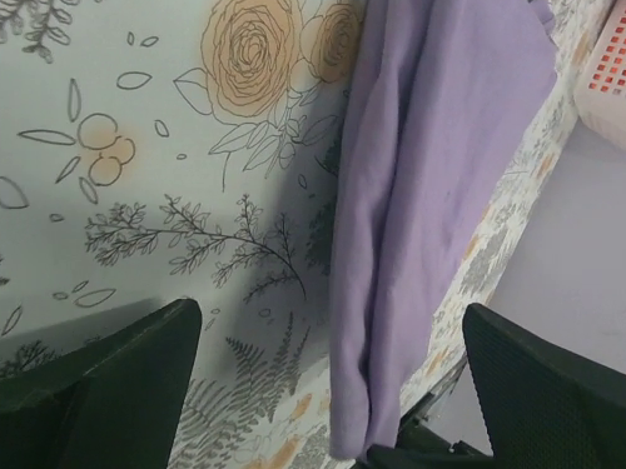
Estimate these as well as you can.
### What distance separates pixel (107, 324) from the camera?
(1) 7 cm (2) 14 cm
(2) 14 cm

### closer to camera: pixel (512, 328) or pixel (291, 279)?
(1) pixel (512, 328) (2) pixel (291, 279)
(1) pixel (512, 328)

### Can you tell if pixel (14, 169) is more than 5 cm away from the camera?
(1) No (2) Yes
(2) Yes

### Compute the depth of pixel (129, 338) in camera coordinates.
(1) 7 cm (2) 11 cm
(2) 11 cm

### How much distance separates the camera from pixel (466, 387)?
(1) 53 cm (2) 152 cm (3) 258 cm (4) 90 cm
(4) 90 cm

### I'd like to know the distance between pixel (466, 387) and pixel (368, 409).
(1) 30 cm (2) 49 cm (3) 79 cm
(3) 79 cm

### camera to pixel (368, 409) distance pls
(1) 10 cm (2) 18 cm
(2) 18 cm

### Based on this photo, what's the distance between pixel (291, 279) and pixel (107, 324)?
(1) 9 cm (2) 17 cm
(1) 9 cm

